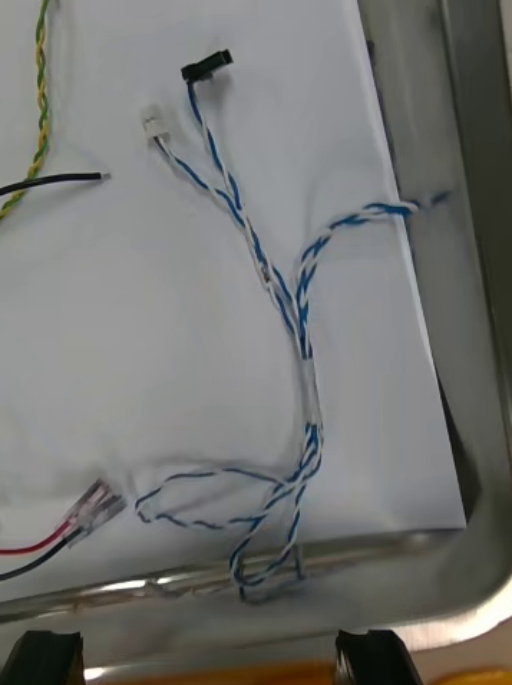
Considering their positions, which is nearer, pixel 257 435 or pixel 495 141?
pixel 495 141

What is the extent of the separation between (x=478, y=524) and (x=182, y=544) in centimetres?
9.4

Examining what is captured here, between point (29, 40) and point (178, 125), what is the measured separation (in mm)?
46

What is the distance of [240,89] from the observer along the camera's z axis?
154mm

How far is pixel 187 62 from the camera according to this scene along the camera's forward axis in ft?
0.502

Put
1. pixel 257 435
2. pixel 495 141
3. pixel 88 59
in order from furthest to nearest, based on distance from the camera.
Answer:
pixel 257 435 → pixel 88 59 → pixel 495 141

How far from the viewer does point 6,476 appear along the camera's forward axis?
186 mm

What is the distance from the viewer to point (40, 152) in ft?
0.518

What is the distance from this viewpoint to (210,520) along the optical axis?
7.37 inches

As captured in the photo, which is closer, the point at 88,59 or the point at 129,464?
the point at 88,59

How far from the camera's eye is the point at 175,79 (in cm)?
15.4

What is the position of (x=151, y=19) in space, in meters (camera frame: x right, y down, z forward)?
(-0.028, -0.085, 0.151)

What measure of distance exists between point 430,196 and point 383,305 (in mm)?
33

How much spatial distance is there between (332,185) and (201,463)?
0.306 feet

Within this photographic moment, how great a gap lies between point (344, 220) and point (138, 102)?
0.214 feet

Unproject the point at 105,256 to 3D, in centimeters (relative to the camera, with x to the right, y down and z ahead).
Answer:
(-4.5, -2.5, 16.6)

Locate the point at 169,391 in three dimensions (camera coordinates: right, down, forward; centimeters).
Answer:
(-2.7, 1.5, 17.6)

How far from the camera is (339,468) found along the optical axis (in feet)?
0.592

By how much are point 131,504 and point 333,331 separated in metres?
0.089

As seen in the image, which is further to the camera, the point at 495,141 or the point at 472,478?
the point at 472,478

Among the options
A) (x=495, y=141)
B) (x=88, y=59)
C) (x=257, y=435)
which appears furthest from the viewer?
(x=257, y=435)

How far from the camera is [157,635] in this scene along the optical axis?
0.573ft

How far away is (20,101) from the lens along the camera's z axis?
15.6 centimetres
